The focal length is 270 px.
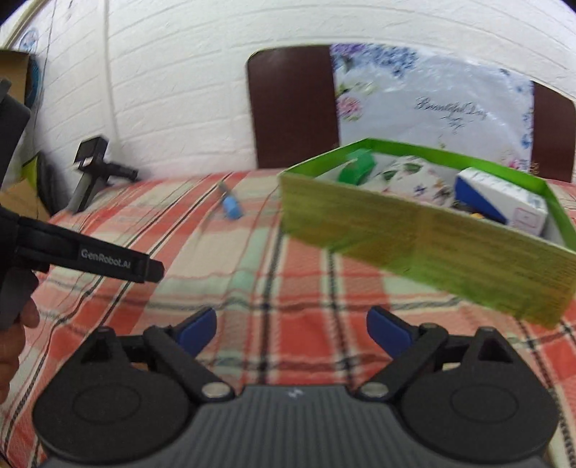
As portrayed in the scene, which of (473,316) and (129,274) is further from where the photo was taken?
(473,316)

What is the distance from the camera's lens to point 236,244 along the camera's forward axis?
26.3cm

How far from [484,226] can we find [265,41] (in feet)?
1.635

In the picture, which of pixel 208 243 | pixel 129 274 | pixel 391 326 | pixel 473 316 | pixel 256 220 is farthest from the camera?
pixel 256 220

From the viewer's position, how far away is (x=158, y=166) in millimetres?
555

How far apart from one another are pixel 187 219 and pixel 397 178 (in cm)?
25.9

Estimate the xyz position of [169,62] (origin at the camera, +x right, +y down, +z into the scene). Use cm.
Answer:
(-27.0, -40.2, 42.5)

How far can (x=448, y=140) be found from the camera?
0.440 m

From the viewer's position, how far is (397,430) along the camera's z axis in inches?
1.64

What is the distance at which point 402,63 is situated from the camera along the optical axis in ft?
1.237

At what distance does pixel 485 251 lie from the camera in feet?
0.484

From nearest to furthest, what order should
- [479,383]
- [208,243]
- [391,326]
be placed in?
[479,383]
[391,326]
[208,243]

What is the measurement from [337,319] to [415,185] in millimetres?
151

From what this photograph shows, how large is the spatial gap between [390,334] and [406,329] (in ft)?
0.037

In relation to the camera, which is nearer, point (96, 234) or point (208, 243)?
point (208, 243)

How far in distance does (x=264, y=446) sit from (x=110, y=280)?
0.867 ft

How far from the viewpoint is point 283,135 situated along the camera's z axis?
0.484 m

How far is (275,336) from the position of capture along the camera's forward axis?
16.4 centimetres

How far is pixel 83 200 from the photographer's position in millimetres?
433

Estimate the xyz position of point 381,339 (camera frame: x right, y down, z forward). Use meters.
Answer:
(0.039, 0.041, 0.114)

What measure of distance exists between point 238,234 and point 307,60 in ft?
1.186

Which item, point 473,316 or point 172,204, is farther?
point 172,204

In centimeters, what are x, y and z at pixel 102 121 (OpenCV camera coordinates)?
(-48.9, -32.5, 49.3)
